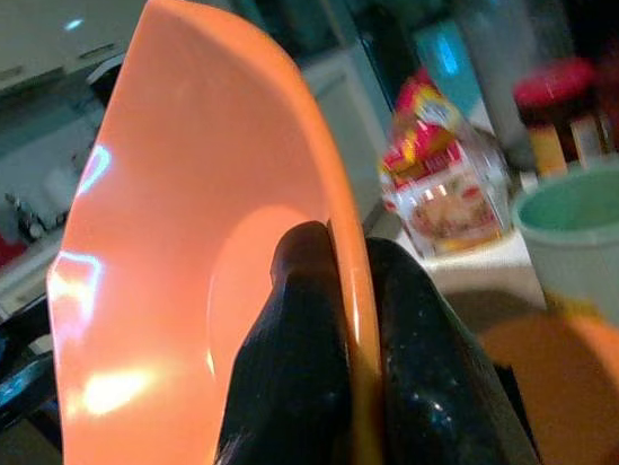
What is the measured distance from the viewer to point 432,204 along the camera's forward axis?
40.5cm

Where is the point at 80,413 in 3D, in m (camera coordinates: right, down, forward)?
(-0.104, 0.082, 0.210)

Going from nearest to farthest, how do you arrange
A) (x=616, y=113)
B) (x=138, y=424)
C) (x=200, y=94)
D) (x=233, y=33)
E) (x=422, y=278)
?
(x=422, y=278) < (x=233, y=33) < (x=200, y=94) < (x=138, y=424) < (x=616, y=113)

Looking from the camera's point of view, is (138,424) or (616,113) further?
(616,113)

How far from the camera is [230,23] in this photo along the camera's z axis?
0.100m

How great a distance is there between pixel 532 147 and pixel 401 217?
5.15 inches

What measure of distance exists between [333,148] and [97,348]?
0.621ft

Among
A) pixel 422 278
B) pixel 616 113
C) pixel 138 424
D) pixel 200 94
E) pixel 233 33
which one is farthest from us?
pixel 616 113

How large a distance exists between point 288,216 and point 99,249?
0.390 feet

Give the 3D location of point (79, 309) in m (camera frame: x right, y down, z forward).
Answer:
(-0.111, 0.037, 0.222)

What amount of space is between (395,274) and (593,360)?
0.779ft

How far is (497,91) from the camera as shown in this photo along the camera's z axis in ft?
1.416

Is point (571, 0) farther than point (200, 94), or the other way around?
point (571, 0)

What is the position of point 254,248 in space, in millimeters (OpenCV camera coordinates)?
(-20, 6, 167)

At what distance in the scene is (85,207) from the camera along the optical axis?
0.684 feet

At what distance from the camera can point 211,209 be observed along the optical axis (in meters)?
0.180

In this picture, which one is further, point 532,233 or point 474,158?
point 474,158

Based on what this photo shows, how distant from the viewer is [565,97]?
35.9 centimetres

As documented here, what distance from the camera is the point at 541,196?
29.3cm

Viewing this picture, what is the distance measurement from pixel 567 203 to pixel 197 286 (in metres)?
0.235

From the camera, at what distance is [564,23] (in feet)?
1.291

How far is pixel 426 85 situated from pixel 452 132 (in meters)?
0.060

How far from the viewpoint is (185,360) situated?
0.208 metres
